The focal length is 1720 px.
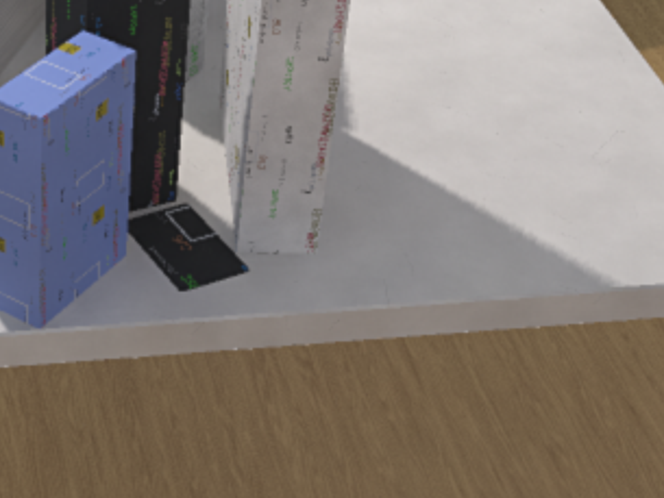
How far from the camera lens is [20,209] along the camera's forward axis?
103.3cm

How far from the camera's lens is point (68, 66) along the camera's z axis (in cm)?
103.4

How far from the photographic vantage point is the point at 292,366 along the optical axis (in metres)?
2.382

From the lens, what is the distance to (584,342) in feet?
8.189

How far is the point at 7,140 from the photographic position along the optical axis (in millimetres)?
1009
